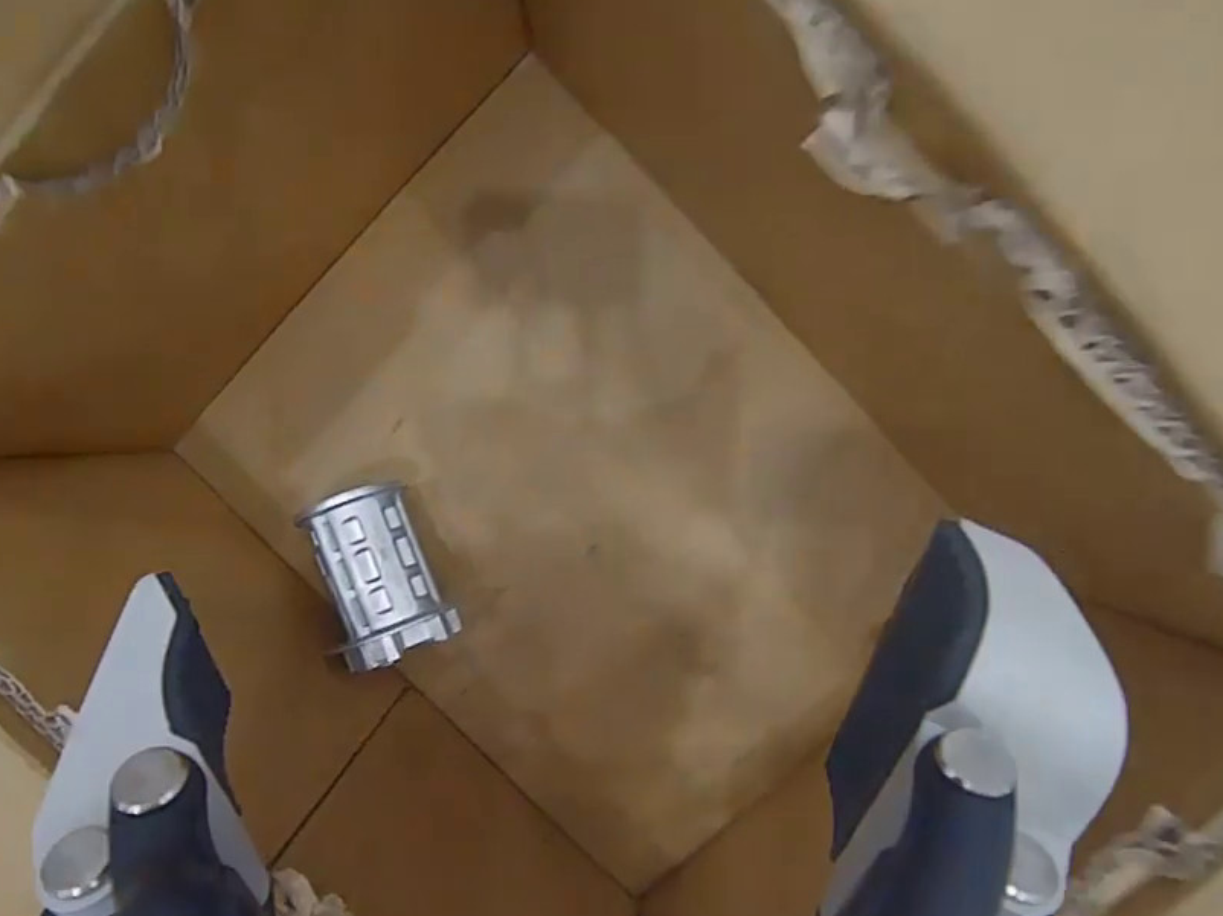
To move the small silver ribbed cylinder seen at x=378, y=579 closer to the middle of the picture, which way would it have to go, right or left?
=> right
For a narrow frame that holds only half the photo, left or right, which half should go in so the small silver ribbed cylinder seen at x=378, y=579 is excluded?
=> right
